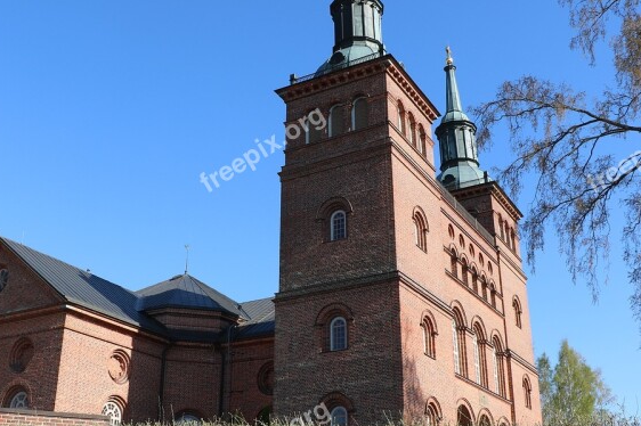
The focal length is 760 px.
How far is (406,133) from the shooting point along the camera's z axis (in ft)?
92.0

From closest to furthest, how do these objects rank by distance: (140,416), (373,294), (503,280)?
(373,294), (140,416), (503,280)

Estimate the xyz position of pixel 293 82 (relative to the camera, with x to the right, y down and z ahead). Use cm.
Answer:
(-102, -499, 2878)

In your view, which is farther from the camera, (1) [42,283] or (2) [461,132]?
(2) [461,132]

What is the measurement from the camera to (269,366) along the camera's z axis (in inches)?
1193

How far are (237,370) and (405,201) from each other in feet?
33.9

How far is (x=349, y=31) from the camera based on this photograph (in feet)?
97.3

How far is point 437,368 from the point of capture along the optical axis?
2510 cm

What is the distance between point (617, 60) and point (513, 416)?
847 inches

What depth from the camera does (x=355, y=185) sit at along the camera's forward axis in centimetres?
2593

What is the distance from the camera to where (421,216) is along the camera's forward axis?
88.9 feet

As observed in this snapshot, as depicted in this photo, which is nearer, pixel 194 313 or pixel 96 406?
pixel 96 406

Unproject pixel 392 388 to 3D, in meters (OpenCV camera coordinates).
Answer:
(2.12, 5.16, 22.42)

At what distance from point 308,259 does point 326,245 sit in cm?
79

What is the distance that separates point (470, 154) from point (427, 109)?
9.97 meters

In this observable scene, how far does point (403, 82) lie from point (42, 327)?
623 inches

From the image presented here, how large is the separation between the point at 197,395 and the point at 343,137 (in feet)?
39.4

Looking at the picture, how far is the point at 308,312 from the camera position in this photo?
82.0ft

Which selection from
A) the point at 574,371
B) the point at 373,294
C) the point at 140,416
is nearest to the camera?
the point at 373,294

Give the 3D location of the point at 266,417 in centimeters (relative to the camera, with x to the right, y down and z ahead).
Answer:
(-206, 776, 2890)

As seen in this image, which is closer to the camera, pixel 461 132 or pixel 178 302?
pixel 178 302

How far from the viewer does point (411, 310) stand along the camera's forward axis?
24.1m

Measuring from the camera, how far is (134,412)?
28.4 metres
